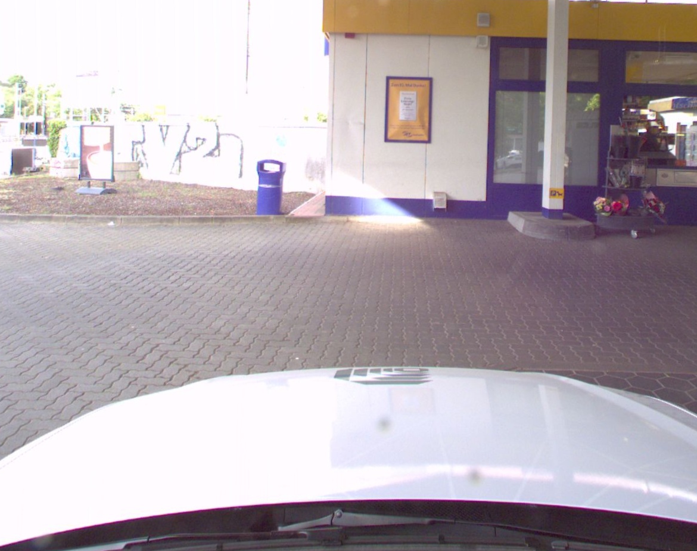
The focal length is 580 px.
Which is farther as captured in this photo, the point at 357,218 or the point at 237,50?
the point at 237,50

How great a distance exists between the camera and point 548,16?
796cm

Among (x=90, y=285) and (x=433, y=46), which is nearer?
(x=90, y=285)

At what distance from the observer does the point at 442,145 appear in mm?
9042

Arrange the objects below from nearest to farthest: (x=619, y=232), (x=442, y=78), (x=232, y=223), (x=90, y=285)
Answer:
(x=90, y=285)
(x=619, y=232)
(x=442, y=78)
(x=232, y=223)

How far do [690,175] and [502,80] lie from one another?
3.34m

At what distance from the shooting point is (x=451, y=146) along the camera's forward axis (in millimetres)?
9056

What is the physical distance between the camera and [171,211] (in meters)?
10.2

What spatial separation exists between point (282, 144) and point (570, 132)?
7760 mm

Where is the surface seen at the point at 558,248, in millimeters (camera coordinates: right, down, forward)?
(2658, -336, 7288)

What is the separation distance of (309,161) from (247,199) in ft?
7.54

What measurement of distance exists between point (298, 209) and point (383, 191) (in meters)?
1.76

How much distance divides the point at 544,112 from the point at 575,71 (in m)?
0.95

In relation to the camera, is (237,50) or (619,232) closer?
(619,232)

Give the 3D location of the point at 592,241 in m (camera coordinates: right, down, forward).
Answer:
(3.26, -0.43, 7.65)

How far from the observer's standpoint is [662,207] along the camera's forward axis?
29.6ft

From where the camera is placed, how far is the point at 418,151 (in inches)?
359

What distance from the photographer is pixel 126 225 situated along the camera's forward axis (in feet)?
31.8

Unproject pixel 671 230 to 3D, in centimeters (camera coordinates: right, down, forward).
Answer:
(484, -65, 852)

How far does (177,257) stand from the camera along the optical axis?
7.27 meters

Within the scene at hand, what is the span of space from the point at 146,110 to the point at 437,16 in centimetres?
3211

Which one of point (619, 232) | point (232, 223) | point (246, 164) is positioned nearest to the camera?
point (619, 232)

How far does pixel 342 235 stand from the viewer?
8.17 meters
